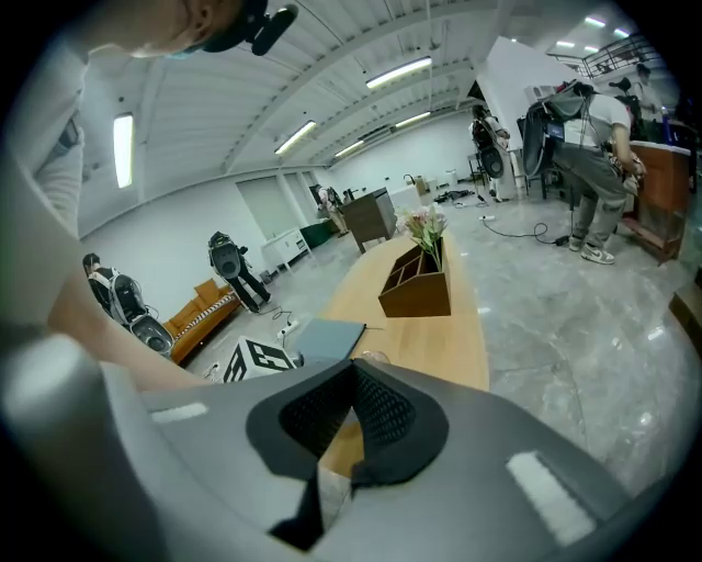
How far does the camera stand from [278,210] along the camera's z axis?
13.275ft

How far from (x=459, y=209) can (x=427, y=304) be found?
273.9 cm

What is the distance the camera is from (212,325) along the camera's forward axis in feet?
6.883

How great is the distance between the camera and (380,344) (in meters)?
0.356

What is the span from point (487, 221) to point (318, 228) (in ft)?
12.760

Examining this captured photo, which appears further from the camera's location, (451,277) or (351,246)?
(351,246)

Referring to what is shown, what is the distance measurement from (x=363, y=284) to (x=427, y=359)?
39.2 centimetres

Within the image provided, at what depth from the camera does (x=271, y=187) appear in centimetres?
391.0

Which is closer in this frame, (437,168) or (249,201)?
(249,201)

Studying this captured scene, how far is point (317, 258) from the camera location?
10.873 ft

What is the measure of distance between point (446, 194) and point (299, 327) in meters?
3.725

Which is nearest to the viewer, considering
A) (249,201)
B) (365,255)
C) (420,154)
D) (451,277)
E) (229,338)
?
(451,277)

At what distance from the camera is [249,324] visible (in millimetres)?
1920

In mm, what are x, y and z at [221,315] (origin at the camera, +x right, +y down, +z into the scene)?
(-2133, 597, 2231)

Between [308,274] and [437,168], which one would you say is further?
[437,168]

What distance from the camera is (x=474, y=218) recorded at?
174.5 cm

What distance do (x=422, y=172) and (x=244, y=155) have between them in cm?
484.9

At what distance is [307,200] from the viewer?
4.779m

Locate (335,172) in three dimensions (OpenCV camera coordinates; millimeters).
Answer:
(-634, -3737, 5253)

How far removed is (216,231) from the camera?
2.769 meters

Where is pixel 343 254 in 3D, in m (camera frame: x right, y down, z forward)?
(-0.155, -0.416, 2.770)

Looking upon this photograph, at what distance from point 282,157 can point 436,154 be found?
14.507 ft

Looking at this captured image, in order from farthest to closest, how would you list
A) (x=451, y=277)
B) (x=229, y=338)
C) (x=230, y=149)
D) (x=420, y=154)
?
(x=420, y=154), (x=230, y=149), (x=229, y=338), (x=451, y=277)
